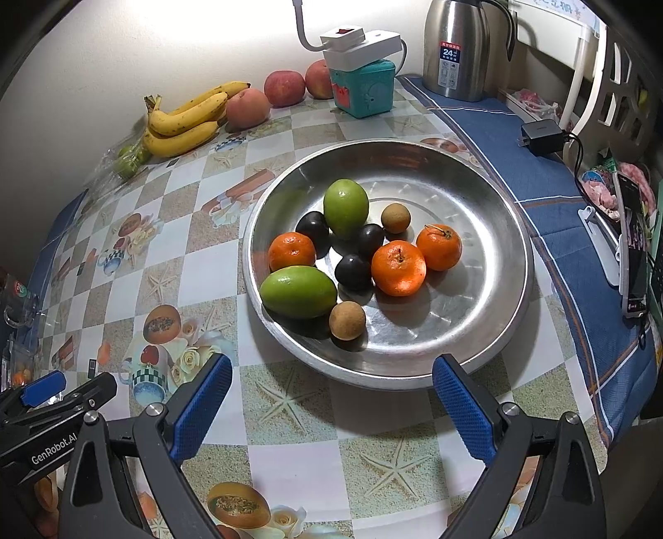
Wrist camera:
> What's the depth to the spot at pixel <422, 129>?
Approx. 287mm
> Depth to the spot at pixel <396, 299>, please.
Approx. 190mm
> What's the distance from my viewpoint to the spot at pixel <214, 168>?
Approx. 300mm
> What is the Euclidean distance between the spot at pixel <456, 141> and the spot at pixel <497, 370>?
Approx. 282mm
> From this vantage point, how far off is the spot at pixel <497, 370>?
Approx. 153mm
